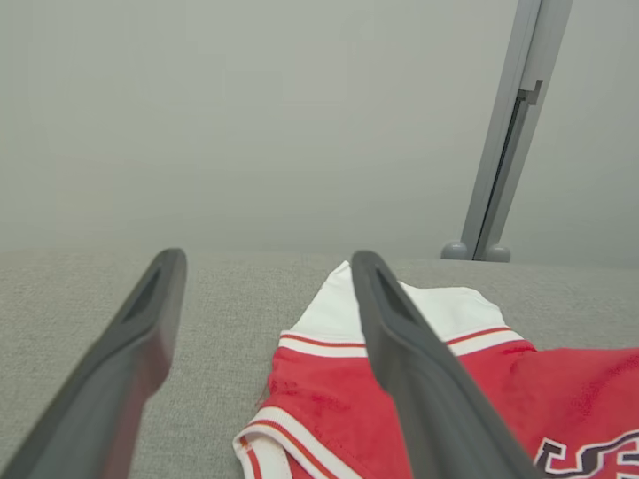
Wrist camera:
Input: camera to point (383, 230) distance pls
Give it in centimetres.
Output: 74.7
Input: What is the direct line distance between point (574, 288) and point (637, 418) in centimetres?
Output: 17.9
Input: Which one is closer to the lens, point (637, 418) or point (135, 166), in this image?
Output: point (637, 418)
Input: how much farther is point (574, 288) compared to point (329, 301)
Give it in centimetres.
Output: 5.8
Input: In this picture, how far from the camera is point (427, 220) in centimetres?
Output: 73.8
